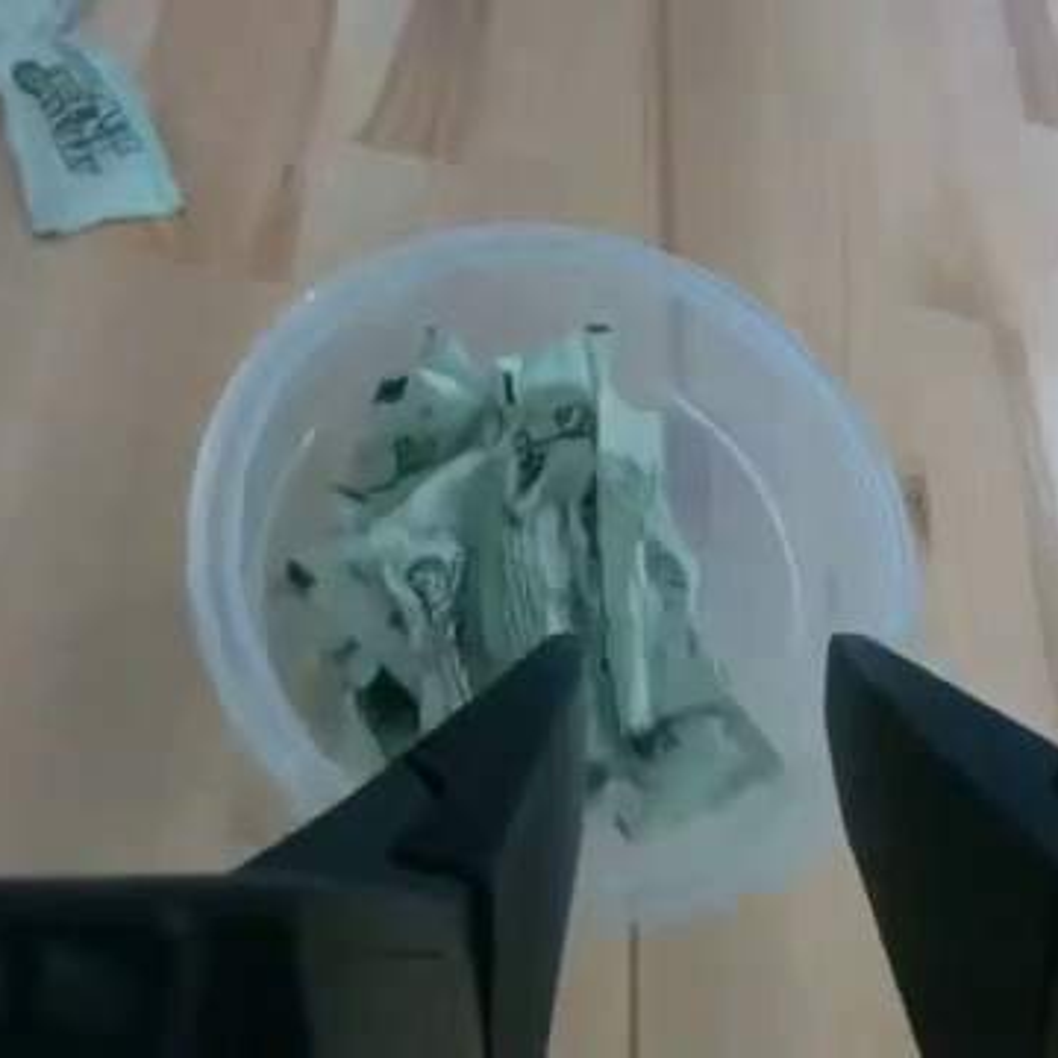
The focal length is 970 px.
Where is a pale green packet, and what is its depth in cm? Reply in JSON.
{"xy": [77, 130], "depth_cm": 22.6}
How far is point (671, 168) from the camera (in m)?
0.287
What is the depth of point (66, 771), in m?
0.181
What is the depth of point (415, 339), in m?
0.151
